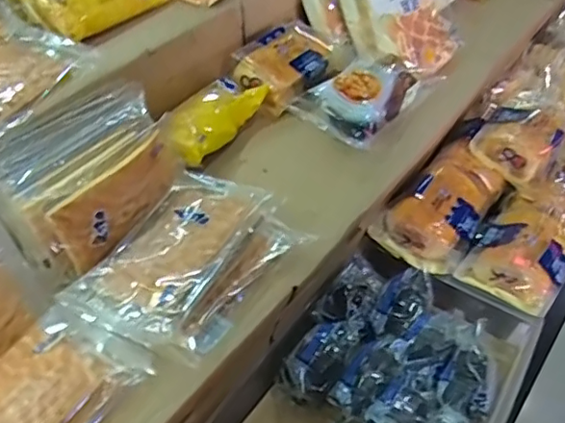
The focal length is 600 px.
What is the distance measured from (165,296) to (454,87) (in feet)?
1.774

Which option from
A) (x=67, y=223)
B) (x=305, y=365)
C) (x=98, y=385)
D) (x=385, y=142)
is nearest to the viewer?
(x=98, y=385)

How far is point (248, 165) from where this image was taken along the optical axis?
2.006 feet

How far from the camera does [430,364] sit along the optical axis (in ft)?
1.905

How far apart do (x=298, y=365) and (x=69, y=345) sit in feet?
0.729

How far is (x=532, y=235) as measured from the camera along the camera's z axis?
61.1cm

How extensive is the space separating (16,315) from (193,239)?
0.460ft

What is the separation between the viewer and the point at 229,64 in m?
0.662

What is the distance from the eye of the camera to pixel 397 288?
626mm

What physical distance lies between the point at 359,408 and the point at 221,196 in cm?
23.0

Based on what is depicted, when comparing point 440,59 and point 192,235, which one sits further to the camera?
point 440,59

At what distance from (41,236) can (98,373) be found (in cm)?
11.7

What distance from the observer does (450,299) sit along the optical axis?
641 mm

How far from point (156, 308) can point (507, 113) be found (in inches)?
20.25

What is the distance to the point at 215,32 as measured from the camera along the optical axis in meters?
0.637

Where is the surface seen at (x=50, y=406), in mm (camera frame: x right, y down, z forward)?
(-146, 123, 378)

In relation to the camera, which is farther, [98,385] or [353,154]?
[353,154]

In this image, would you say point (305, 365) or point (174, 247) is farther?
point (305, 365)

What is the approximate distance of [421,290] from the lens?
624mm

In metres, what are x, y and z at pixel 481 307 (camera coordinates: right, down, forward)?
(0.208, 0.100, 0.627)

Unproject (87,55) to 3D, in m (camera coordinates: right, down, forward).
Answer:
(-0.174, -0.140, 0.536)

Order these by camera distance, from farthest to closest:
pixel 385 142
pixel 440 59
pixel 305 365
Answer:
1. pixel 440 59
2. pixel 385 142
3. pixel 305 365

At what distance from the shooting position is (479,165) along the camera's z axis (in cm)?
70.6
